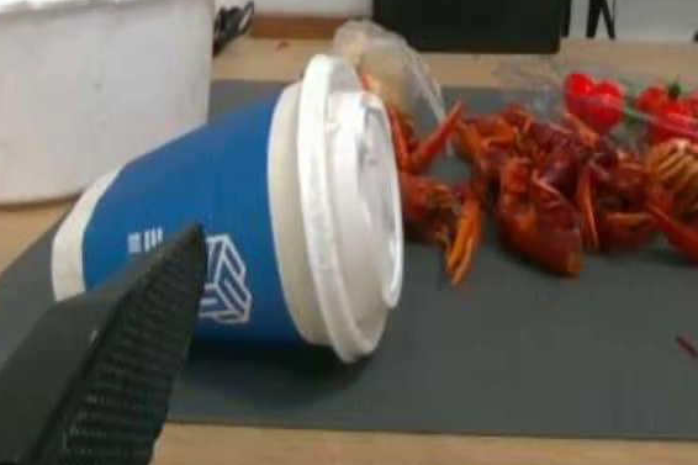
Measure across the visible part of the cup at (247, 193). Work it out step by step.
Physical span ≈ 12.2 cm
Edges: (112, 170), (401, 219)
Span in the image = √((401 - 112)² + (219 - 170)²) = 293 px
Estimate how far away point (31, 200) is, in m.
0.343
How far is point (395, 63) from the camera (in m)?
0.439
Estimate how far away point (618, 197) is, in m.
0.325
